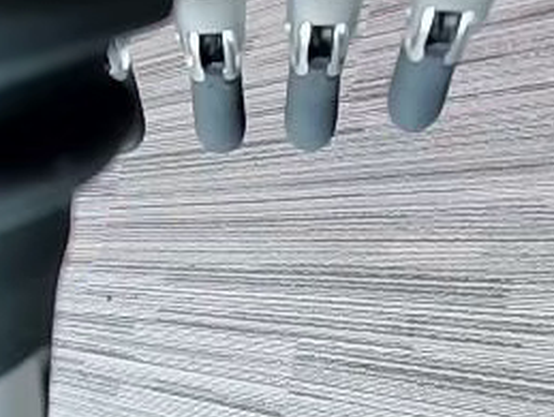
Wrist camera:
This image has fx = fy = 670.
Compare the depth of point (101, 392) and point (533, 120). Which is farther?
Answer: point (101, 392)
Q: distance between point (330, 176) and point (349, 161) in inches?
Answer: around 1.2 in
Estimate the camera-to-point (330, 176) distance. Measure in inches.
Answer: around 35.8 in
